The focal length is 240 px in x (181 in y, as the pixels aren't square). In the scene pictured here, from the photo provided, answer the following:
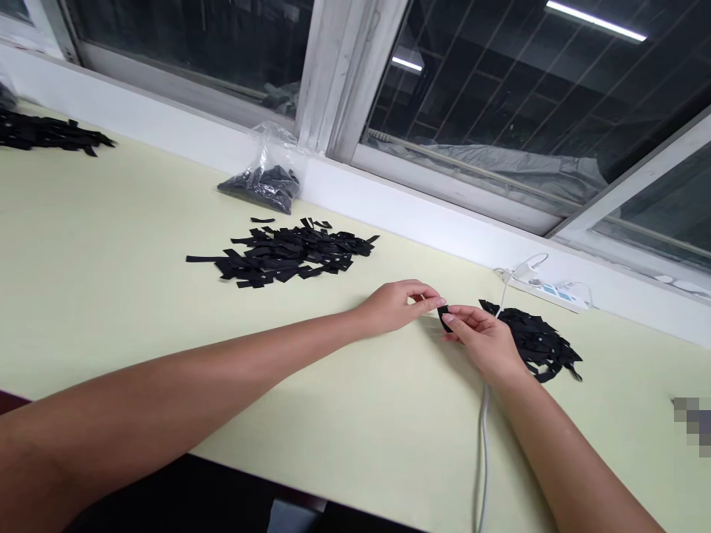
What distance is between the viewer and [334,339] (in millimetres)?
257

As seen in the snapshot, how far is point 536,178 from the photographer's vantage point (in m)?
0.703

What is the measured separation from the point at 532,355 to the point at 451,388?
20.1cm

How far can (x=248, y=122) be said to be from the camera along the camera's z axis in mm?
670

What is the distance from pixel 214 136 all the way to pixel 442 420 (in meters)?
0.885

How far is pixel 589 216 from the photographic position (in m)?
0.538

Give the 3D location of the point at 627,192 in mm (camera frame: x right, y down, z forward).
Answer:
(616, -224, 464)

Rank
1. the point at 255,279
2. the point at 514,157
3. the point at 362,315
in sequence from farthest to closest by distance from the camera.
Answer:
the point at 514,157 → the point at 255,279 → the point at 362,315

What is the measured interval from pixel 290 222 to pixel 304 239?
123 millimetres

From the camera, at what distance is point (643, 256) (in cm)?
56.8

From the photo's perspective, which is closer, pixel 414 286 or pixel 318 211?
pixel 414 286

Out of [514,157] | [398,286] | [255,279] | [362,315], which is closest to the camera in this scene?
[362,315]

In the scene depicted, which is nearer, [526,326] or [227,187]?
[526,326]

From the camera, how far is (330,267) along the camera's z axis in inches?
17.58

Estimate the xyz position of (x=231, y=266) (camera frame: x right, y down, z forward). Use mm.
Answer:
(-186, -1, 387)

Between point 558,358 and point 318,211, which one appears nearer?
point 558,358

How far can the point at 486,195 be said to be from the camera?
2.052ft

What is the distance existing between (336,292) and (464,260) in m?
0.416

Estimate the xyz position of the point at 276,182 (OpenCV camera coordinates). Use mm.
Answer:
(-181, -261, 576)

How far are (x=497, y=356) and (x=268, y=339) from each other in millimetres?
259

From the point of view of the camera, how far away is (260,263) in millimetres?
400

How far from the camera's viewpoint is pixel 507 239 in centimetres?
59.3

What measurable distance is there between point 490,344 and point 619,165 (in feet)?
3.736
